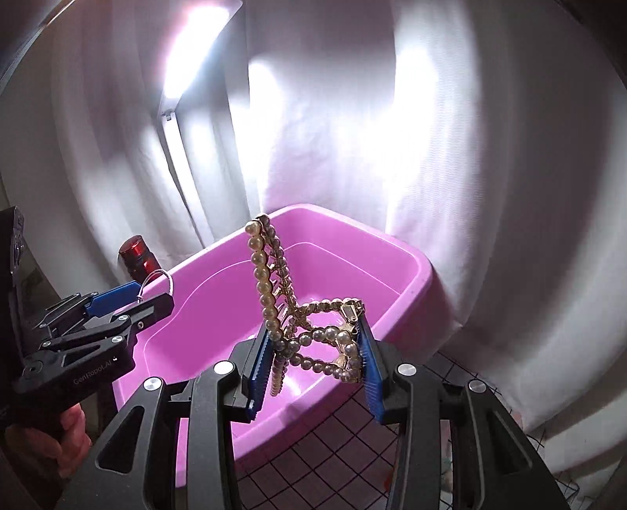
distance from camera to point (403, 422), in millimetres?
Depth: 60 mm.
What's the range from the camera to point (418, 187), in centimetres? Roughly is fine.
I'd estimate 21 cm.
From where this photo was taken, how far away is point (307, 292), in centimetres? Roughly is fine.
47 cm or so.
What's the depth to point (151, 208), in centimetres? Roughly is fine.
45 cm or so.
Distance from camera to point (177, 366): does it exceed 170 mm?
Yes.
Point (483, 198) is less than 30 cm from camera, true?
Yes.
